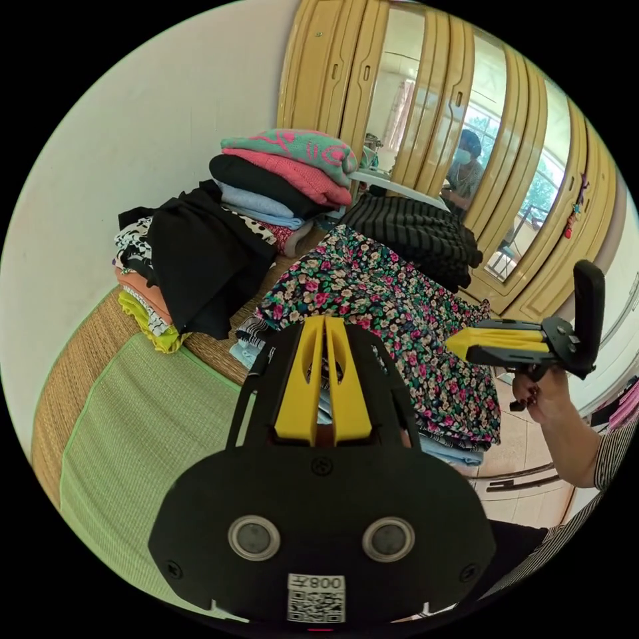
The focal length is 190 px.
Query: Distance of the spot at (172,345) from the lens?
1. 85.6 in
2. 45.8 in
3. 24.5 in
4. 13.1 in
Result: 4
Query: Which of the spot at (437,186) and the spot at (474,257) is at the greater distance from the camera?
1. the spot at (437,186)
2. the spot at (474,257)
Result: 1
Query: how much further back is the spot at (278,211) compared to the spot at (470,430)
1. 20.6 in
2. 8.0 in
3. 12.8 in
4. 5.0 in
Result: 3
